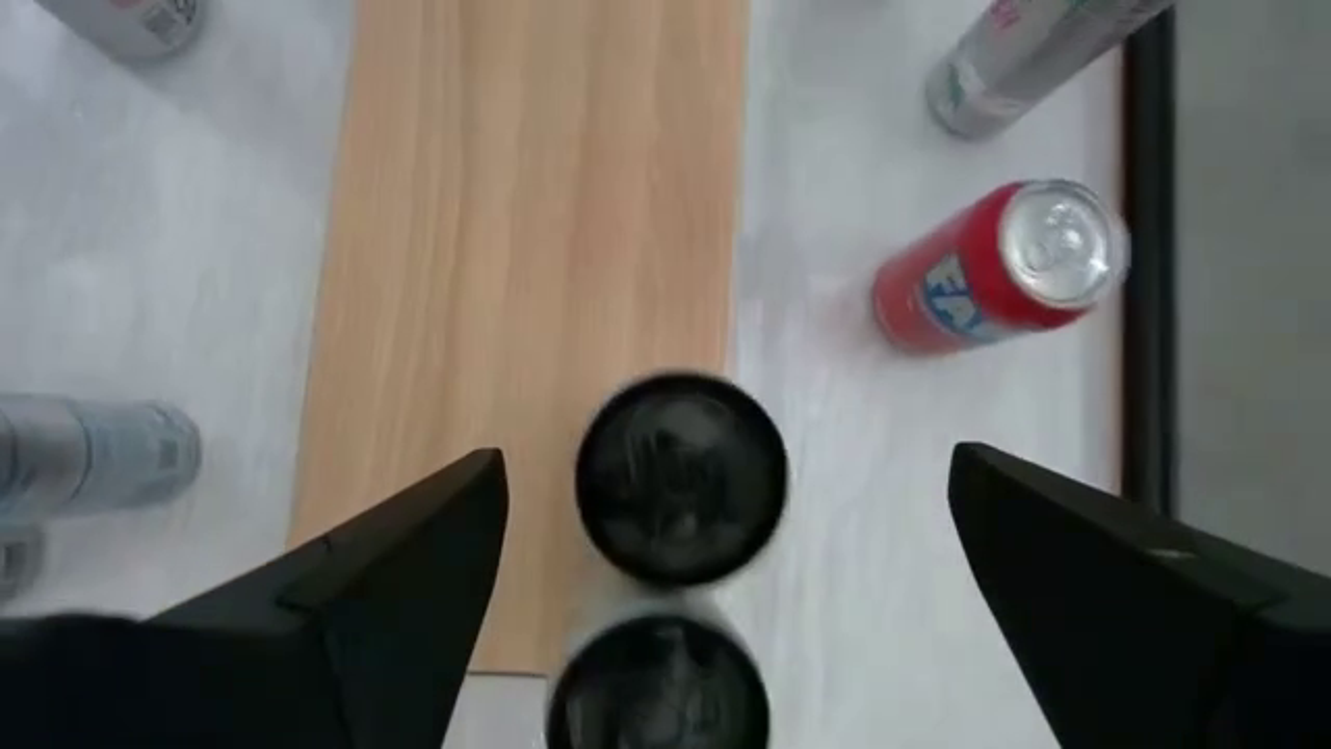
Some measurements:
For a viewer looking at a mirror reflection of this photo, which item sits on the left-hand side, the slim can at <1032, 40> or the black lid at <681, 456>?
the slim can
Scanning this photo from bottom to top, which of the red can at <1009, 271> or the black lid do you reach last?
the red can
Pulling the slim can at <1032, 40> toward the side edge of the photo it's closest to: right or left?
right
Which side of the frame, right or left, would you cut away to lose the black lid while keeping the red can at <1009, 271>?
left
